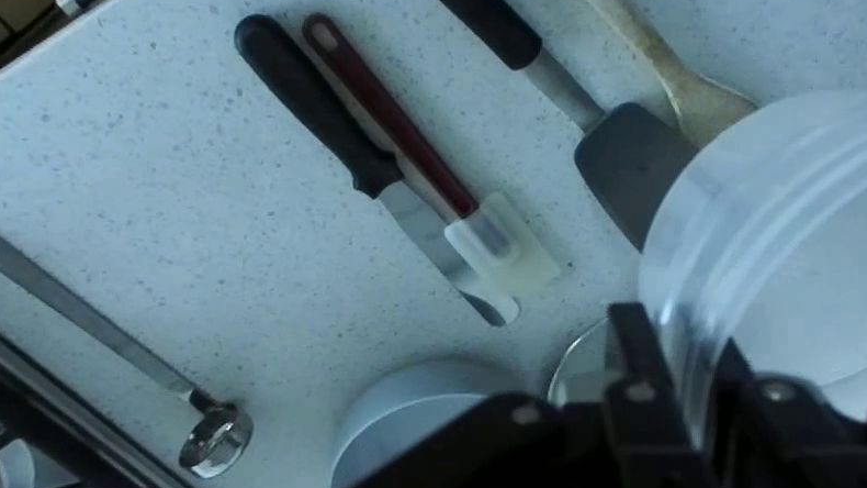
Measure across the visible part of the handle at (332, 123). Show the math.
Physical size ≈ 13.3 cm
Opposite edges: (243, 20), (387, 186)
Size in pixels = √((387 - 243)² + (186 - 20)²) = 220 px
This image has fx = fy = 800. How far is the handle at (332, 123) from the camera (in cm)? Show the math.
Distance = focal length × physical size / size in pixels = 800 × 13.3 / 220 = 48.4 cm
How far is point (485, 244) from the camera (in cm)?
57.4
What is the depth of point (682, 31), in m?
0.533
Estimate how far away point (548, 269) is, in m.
0.604
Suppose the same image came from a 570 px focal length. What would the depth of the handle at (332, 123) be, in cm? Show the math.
Distance = focal length × physical size / size in pixels = 570 × 13.3 / 220 = 34.5 cm
